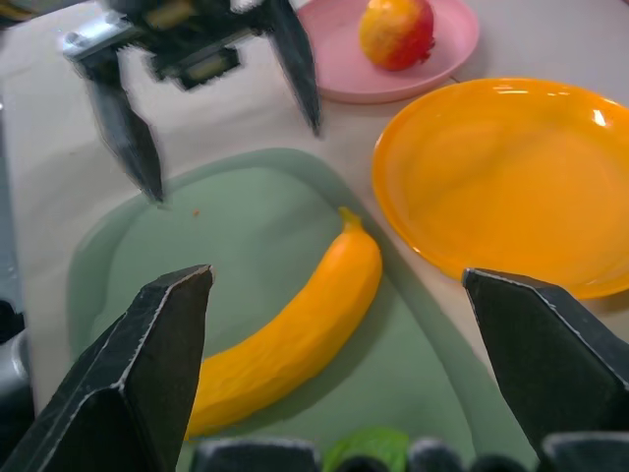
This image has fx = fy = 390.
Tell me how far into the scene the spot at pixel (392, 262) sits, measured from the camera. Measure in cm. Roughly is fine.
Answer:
around 25 cm
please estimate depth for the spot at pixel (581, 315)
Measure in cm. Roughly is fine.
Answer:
around 7 cm
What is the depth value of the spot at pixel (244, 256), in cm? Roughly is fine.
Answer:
around 27 cm
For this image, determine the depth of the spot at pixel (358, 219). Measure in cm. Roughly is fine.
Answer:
around 25 cm
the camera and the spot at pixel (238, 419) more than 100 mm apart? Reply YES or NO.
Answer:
YES
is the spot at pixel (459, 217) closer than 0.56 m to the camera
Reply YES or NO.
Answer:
YES
